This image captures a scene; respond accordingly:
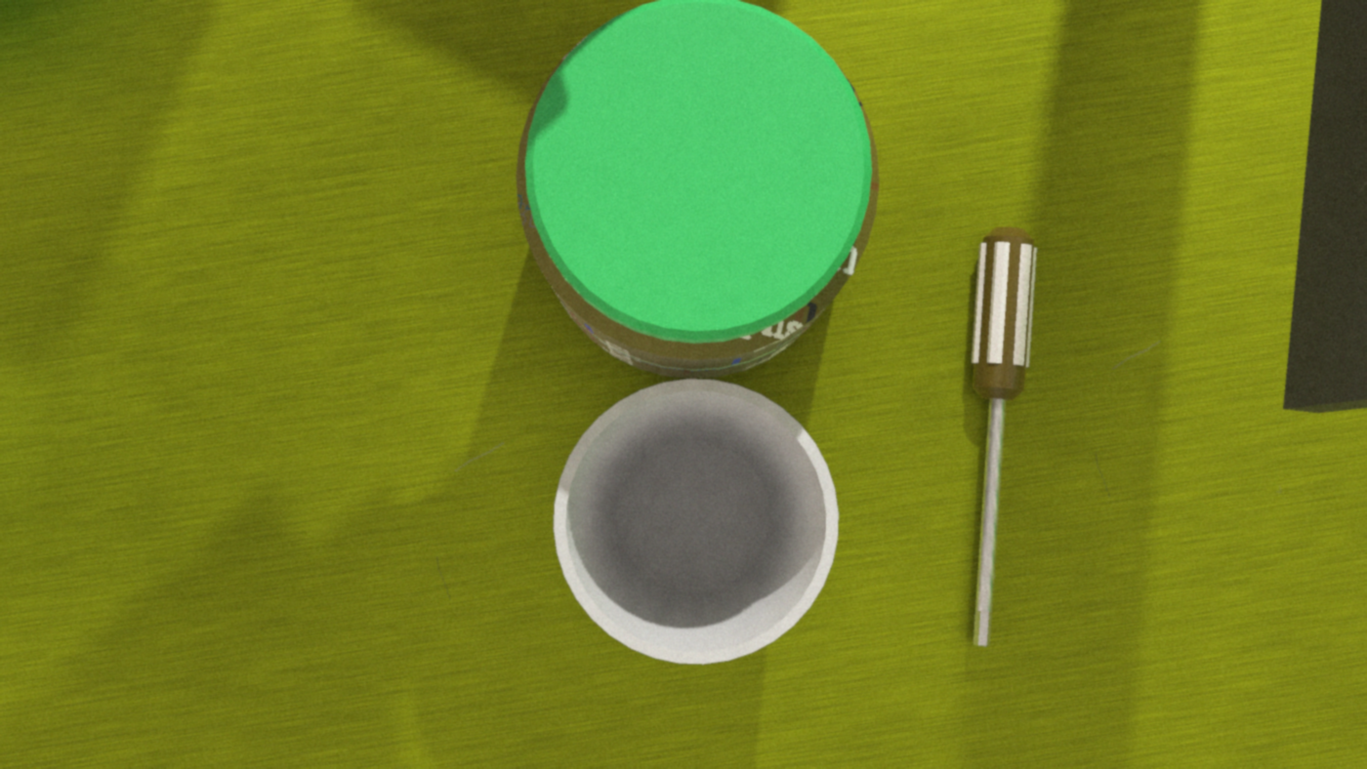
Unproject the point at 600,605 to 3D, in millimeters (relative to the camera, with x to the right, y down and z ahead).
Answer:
(-21, 56, 518)

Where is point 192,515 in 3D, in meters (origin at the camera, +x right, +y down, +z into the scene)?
(-0.143, 0.038, 0.595)

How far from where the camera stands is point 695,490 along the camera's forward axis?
0.592m

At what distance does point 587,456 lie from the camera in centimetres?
52.0

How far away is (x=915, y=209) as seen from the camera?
0.601 metres

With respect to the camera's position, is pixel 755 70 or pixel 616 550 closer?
pixel 755 70

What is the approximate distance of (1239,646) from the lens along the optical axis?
0.595m

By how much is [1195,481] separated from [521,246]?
0.687 feet

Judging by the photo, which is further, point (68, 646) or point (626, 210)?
point (68, 646)

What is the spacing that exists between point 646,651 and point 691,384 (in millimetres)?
68

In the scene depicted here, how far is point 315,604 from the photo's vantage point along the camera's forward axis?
1.950ft

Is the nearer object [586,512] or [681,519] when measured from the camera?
[586,512]

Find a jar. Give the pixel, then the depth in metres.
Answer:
[697, 184], 0.482 metres

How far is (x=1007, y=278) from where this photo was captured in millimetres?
584

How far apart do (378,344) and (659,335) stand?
0.469 feet

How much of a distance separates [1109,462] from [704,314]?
17.2cm

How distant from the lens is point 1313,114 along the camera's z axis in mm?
459

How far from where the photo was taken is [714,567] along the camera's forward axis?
0.591 meters
